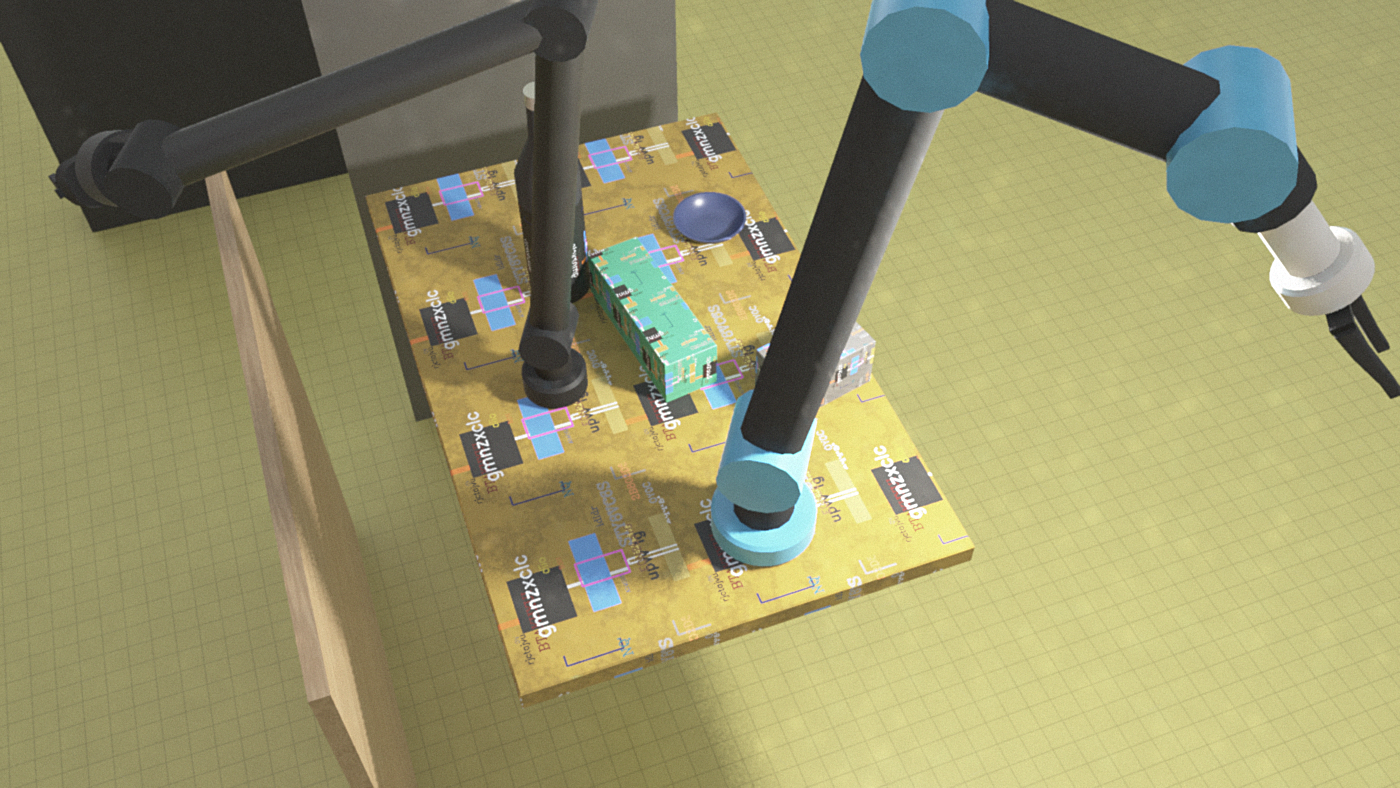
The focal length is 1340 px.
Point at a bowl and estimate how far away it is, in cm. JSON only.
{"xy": [709, 217], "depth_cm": 176.2}
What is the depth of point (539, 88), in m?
1.226
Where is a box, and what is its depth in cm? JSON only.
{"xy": [653, 319], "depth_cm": 156.2}
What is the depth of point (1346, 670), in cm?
213.8
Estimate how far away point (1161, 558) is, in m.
2.275
